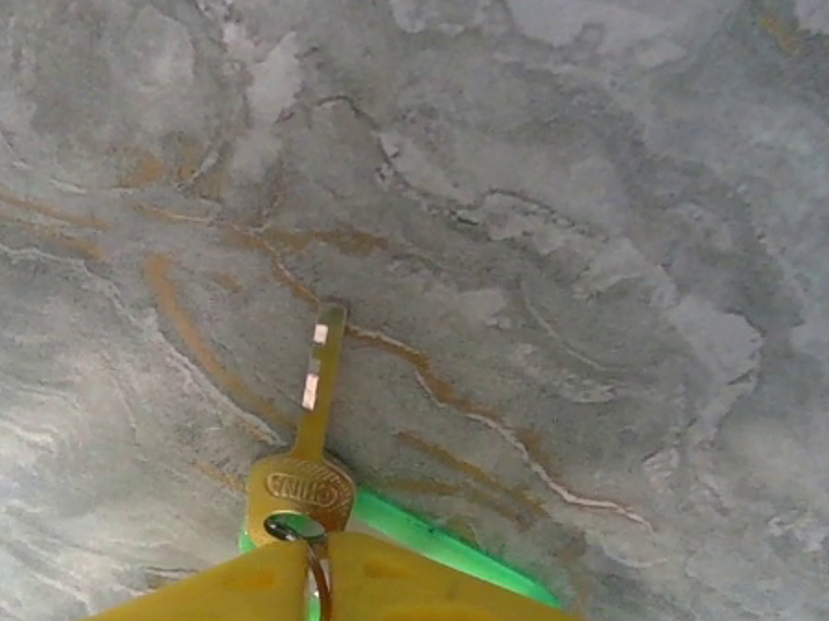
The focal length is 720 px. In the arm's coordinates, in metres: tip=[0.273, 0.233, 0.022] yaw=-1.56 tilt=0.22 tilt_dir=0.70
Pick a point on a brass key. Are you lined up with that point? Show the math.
Brass key: pixel (299, 483)
Where the gripper would land: (327, 536)
Offset right in the image ~ -0.003 m
Offset up in the image ~ 0.011 m
Image right, in the arm's axes = (cos(yaw), sin(yaw)) = (cos(-1.56), sin(-1.56)) = (0.011, -1.000)
Image up, in the arm's axes = (-sin(yaw), cos(yaw)) = (1.000, 0.011)
Move = offset right * image right + offset up * image up = -0.003 * (0.011, -1.000) + 0.011 * (1.000, 0.011) = (0.011, 0.003) m
Target = tip + move = (0.273, 0.233) + (0.011, 0.003) = (0.284, 0.236) m
Length of the move = sqrt(0.011**2 + 0.003**2) = 0.011 m
Lined up (within 0.02 m)? 0.011 < 0.02, so yes
